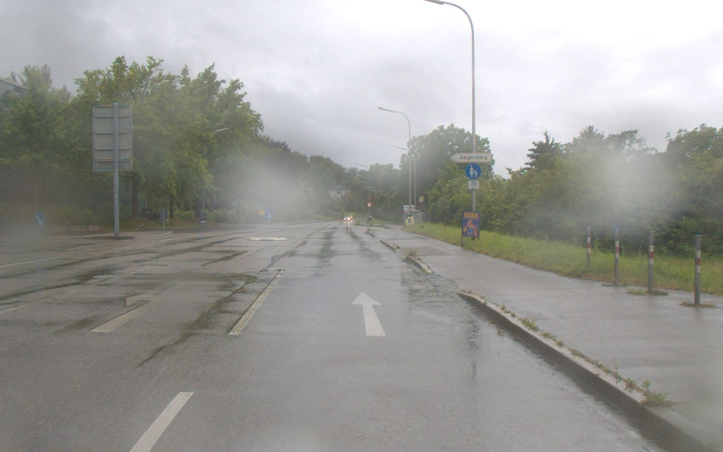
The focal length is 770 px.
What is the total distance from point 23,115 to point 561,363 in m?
46.0

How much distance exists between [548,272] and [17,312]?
34.8 feet

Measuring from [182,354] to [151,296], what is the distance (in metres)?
5.49

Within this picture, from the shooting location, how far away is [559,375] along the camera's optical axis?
23.8 feet

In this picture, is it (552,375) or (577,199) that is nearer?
(552,375)

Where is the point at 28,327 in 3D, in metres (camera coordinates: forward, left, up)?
(9.63, 4.19, -1.22)

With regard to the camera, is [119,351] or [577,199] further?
[577,199]

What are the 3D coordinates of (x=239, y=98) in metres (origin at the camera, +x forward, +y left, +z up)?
(77.15, 12.35, 12.34)

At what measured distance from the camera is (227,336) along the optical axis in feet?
30.1

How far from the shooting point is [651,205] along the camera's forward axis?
54405mm

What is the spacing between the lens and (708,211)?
54.4m

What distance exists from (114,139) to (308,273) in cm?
2203

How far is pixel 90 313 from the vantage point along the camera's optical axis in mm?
11020

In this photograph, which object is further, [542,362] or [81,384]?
[542,362]

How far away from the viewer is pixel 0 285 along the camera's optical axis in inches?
574

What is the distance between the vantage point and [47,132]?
47891 millimetres

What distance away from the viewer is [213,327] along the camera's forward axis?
9.87m

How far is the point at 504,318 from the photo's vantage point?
420 inches

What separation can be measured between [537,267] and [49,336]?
38.0 feet

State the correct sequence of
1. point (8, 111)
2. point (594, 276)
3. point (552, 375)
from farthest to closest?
1. point (8, 111)
2. point (594, 276)
3. point (552, 375)

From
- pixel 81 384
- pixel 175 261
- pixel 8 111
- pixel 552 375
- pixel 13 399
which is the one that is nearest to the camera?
pixel 13 399

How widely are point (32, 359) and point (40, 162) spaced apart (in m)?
42.9

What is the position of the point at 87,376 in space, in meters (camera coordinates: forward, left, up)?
(6.93, 2.48, -1.30)
